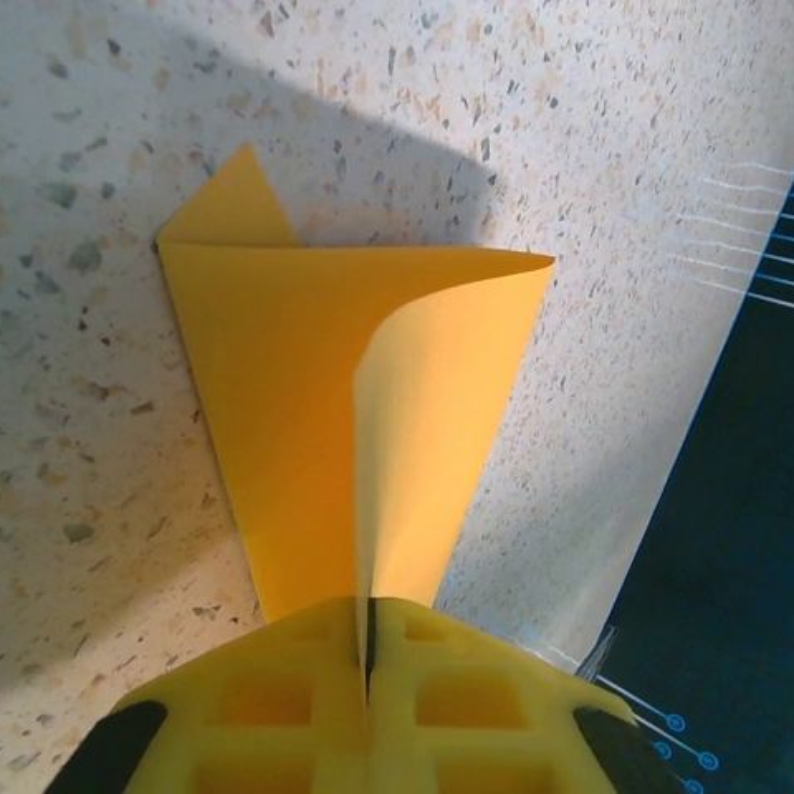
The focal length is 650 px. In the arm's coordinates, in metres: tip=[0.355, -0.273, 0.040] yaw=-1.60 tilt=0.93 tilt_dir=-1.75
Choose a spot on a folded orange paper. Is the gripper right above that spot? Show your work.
Folded orange paper: pixel (311, 399)
Spot straight below the gripper: (243, 550)
Gap right in the picture ≈ 0.010 m
Gap up in the picture ≈ 0.027 m
Picture right, in the arm's axes = (cos(yaw), sin(yaw)) = (cos(-1.60), sin(-1.60)) = (-0.029, -1.000)
Picture up, in the arm's axes = (-sin(yaw), cos(yaw)) = (1.000, -0.029)
Move = gap right * picture right + gap up * picture up = 0.010 * (-0.029, -1.000) + 0.027 * (1.000, -0.029) = (0.027, -0.011) m
New position = tip + move = (0.355, -0.273) + (0.027, -0.011) = (0.382, -0.284) m
Distance to move = sqrt(0.027^2 + (-0.011)^2) = 0.029 m
Lined up (within 0.02 m)? 0.029 >= 0.02, so no
